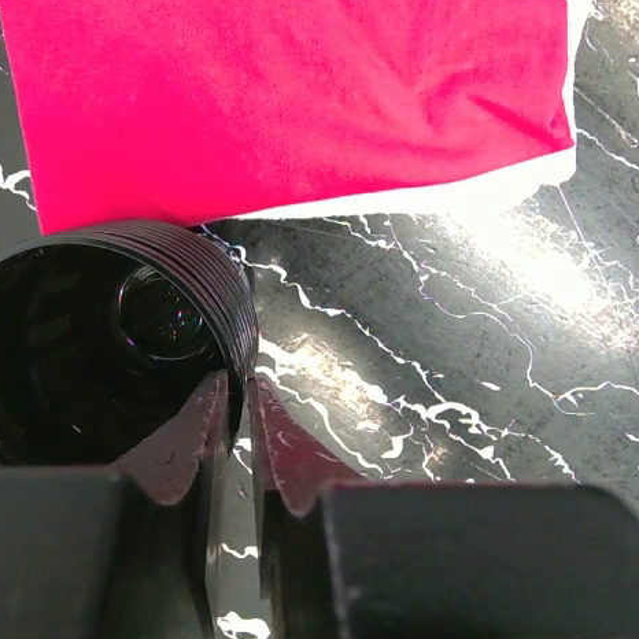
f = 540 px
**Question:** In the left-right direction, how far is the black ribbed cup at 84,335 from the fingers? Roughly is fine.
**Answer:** Left by 7 cm

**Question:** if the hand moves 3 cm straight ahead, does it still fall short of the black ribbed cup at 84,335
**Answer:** Yes

